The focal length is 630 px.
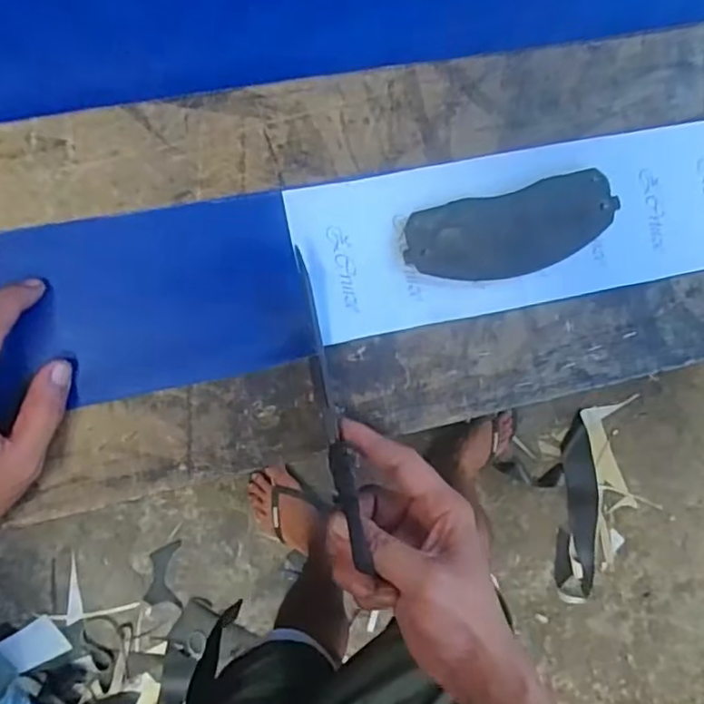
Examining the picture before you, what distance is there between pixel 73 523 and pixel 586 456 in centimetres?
107.7

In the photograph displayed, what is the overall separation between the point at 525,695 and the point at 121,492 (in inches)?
10.30

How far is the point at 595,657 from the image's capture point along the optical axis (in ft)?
4.639

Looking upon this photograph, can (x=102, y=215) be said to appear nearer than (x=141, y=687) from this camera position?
Yes

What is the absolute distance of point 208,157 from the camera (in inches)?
15.66

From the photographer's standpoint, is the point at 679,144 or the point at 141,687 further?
the point at 141,687

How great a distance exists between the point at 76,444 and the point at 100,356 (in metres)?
0.057

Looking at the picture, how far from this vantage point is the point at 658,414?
54.81 inches

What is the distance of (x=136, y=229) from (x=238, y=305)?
0.254ft

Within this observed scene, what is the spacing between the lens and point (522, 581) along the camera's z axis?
4.475ft

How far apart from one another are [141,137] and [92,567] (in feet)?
3.629

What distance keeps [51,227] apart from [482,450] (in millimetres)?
1021

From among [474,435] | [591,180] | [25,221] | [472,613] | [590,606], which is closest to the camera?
[472,613]

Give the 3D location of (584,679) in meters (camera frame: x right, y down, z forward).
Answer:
(0.522, 0.733, 1.410)

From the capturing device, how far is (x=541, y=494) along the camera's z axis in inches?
53.78

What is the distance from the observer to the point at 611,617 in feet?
4.629

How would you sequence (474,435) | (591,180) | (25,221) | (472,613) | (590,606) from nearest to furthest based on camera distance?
(472,613) → (25,221) → (591,180) → (474,435) → (590,606)

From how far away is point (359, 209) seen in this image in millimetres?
409

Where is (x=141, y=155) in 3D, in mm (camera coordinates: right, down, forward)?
(-130, -122, 391)

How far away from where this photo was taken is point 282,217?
0.402 m

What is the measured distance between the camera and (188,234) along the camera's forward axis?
39.7 cm

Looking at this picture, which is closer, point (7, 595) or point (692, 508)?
point (7, 595)

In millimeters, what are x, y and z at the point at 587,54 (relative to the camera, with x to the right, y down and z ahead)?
(163, -205, 435)
